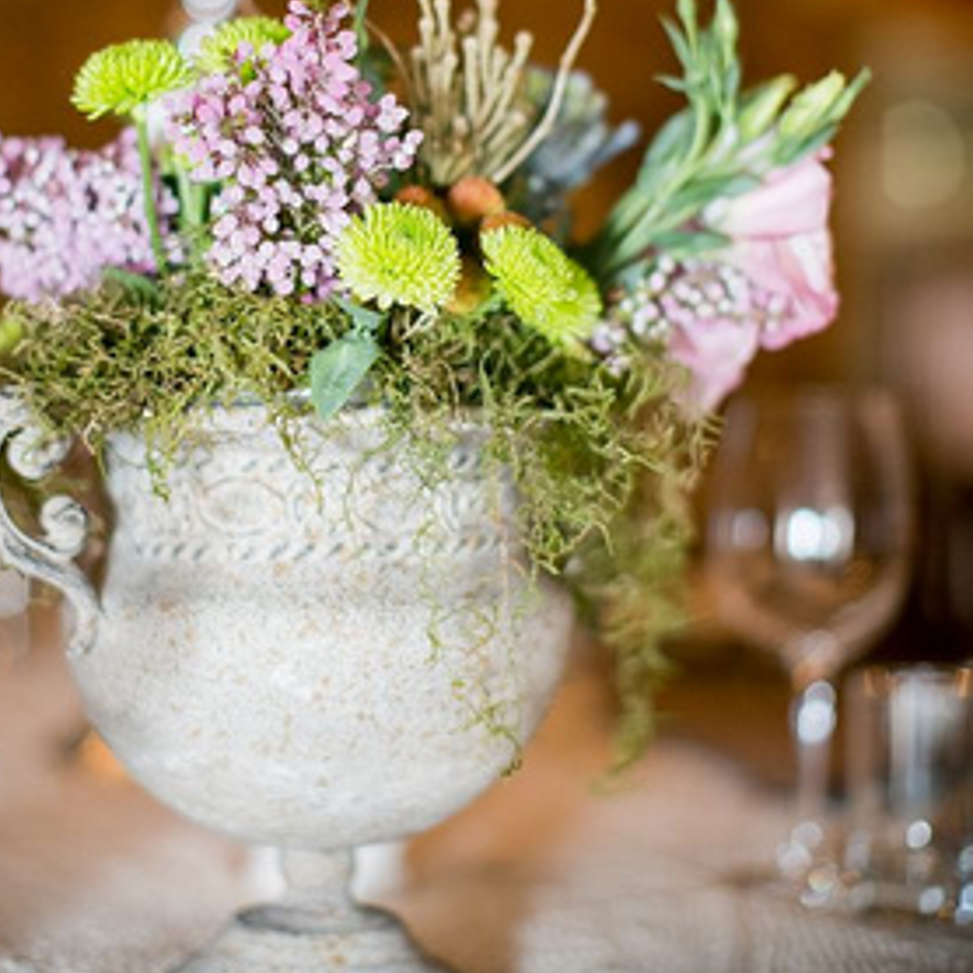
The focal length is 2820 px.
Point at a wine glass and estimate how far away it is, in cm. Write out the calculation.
Pixel: (810, 561)
Edges: (806, 890), (813, 390)
Size in pixels = sqrt((813 - 806)^2 + (890 - 390)^2) = 500 px
Real size ≈ 20.1 cm
Distance from the camera = focal length * real size / size in pixels = 2820 * 20.1 / 500 = 113.4 cm
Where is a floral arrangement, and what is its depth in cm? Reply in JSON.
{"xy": [421, 257], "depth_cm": 83.5}
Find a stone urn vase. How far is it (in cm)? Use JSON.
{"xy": [295, 684], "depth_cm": 87.5}
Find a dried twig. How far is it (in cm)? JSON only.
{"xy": [582, 26], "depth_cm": 89.8}
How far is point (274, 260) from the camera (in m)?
0.855
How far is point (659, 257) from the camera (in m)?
0.928
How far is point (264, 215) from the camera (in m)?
0.856
